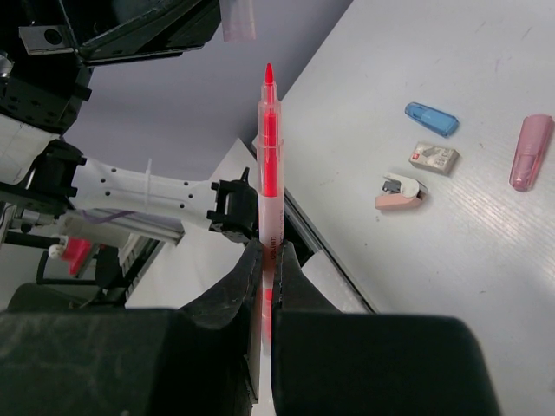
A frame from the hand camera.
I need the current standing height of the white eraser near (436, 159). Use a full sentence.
In this pose, the height of the white eraser near (436, 159) is 1.6cm.
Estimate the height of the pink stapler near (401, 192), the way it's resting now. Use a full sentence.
The pink stapler near (401, 192) stands 2.7cm high.
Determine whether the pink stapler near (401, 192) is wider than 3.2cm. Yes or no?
yes
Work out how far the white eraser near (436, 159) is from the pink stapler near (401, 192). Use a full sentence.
The straight-line distance between the white eraser near (436, 159) and the pink stapler near (401, 192) is 6.1cm.
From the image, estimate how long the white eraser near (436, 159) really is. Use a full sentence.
The actual length of the white eraser near (436, 159) is close to 5.4cm.
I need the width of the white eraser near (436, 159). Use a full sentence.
Width-wise, the white eraser near (436, 159) comes in at 3.3cm.
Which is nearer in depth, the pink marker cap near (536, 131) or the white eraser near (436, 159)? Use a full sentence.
In the depth comparison of the pink marker cap near (536, 131) and the white eraser near (436, 159), the closer one is the pink marker cap.
